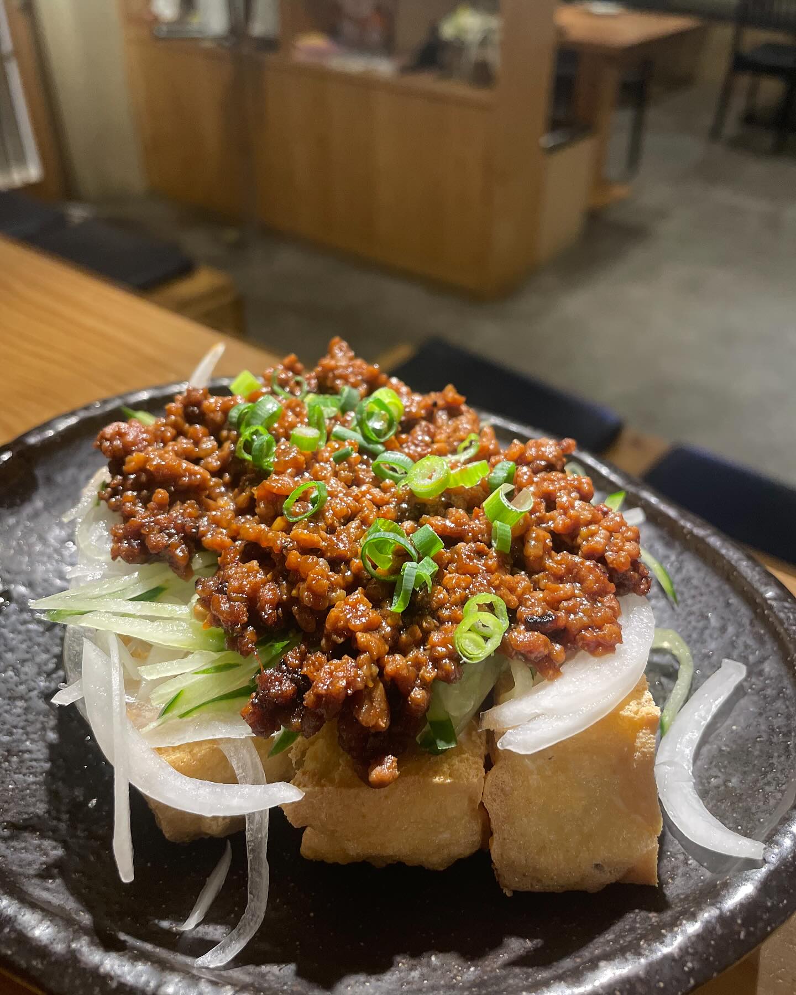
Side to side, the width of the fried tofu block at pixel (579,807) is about 1.6 in.
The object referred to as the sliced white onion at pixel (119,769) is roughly 1.9 in long.
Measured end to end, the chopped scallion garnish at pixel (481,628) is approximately 0.6 in.
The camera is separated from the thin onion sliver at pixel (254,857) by 9.6 in.
